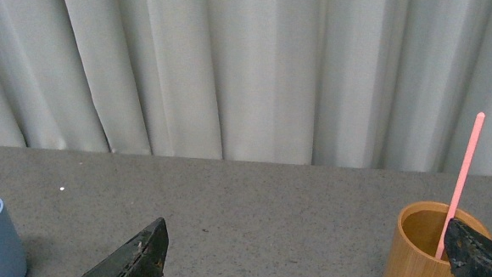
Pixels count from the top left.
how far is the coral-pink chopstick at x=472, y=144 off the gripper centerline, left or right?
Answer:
Right by 18.3 cm
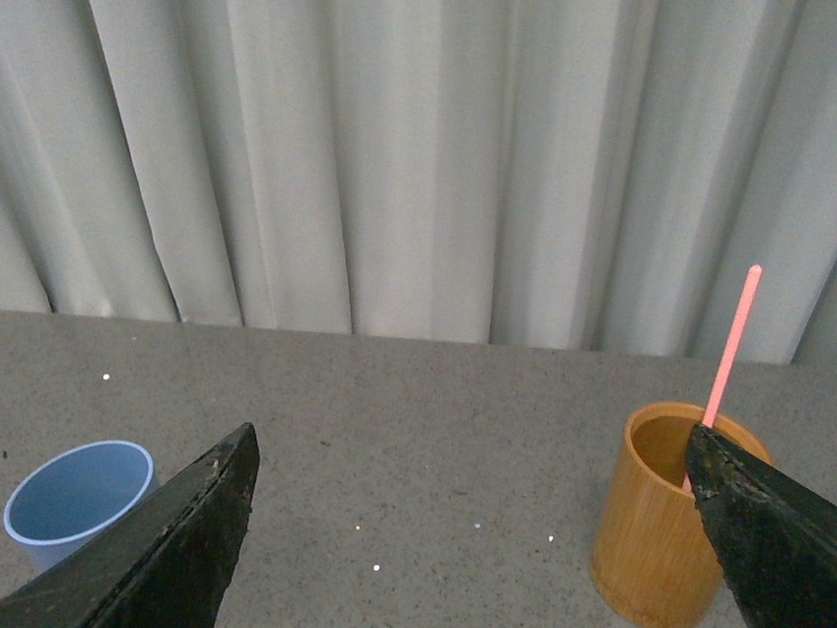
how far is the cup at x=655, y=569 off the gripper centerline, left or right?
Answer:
Right by 13.4 cm
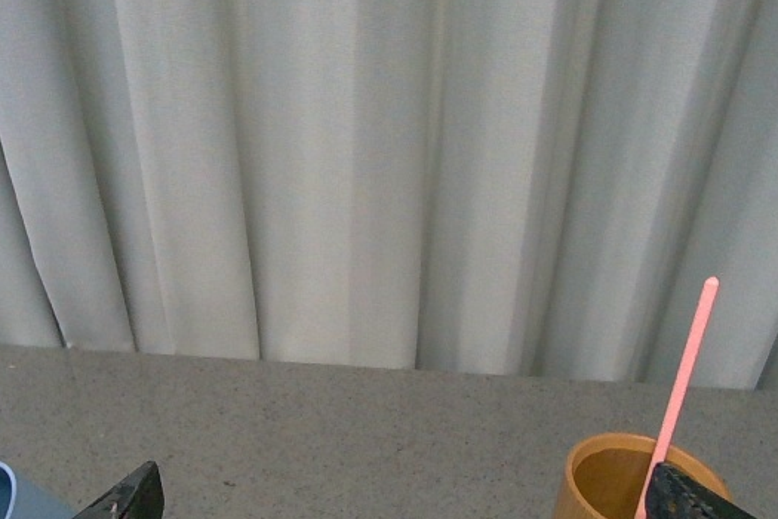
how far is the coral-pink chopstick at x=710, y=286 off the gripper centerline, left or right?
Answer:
Right by 19.0 cm
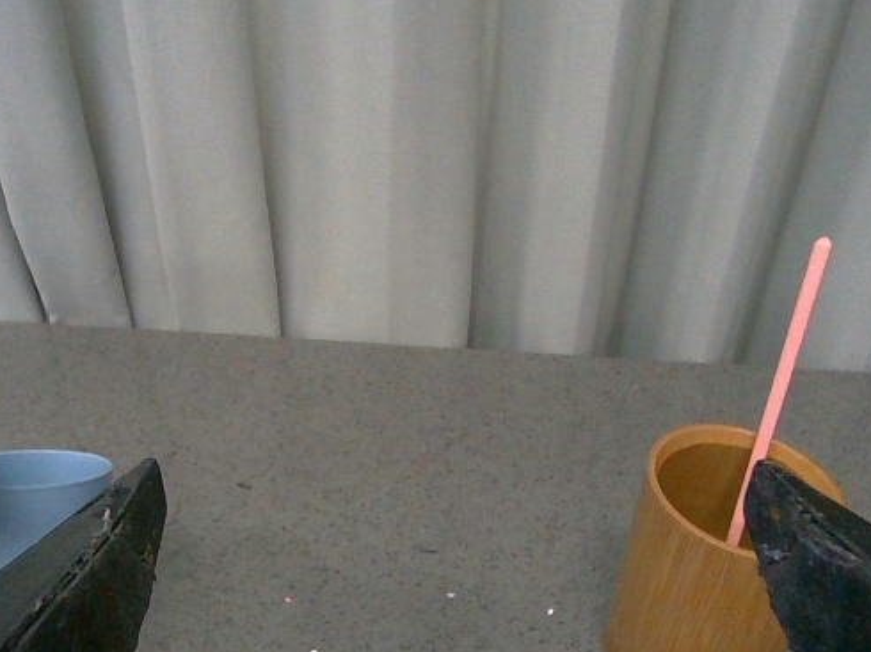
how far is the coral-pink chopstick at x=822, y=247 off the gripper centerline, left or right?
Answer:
Right by 18.8 cm
